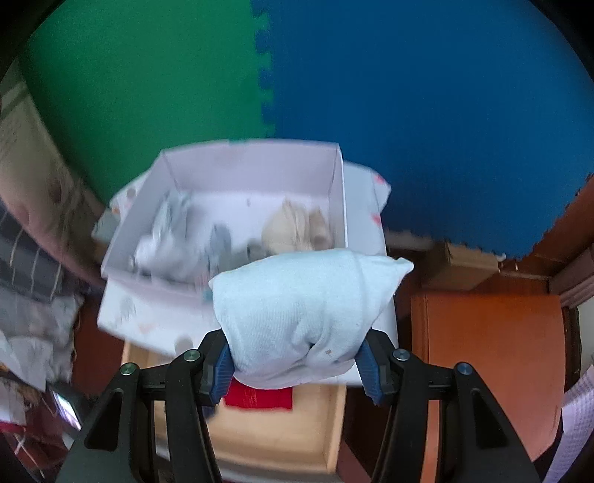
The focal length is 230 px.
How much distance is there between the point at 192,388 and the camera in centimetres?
6.2

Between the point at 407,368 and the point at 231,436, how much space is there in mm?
401

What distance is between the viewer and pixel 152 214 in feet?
1.008

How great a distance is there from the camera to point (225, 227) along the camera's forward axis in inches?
13.29

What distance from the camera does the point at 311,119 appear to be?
38.5 cm

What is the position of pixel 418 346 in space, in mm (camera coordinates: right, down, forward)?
(156, 121, 243)

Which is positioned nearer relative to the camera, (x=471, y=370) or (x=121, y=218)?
(x=471, y=370)

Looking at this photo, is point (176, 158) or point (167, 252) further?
point (176, 158)

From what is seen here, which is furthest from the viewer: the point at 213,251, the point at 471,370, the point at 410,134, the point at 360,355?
the point at 410,134

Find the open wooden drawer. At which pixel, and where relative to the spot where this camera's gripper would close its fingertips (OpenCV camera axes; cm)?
[274, 442], offset (-3.9, 29.8, 16.8)

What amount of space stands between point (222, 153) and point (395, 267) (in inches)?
12.16

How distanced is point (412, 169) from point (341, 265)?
1.428 ft

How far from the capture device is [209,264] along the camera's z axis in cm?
27.8

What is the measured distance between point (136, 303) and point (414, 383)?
366 mm

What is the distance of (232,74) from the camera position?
12.31 inches

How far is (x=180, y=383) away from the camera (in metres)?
0.062

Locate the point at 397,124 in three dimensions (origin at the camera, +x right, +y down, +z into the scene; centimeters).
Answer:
(19.0, -23.8, 35.0)

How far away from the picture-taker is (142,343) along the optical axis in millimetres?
257
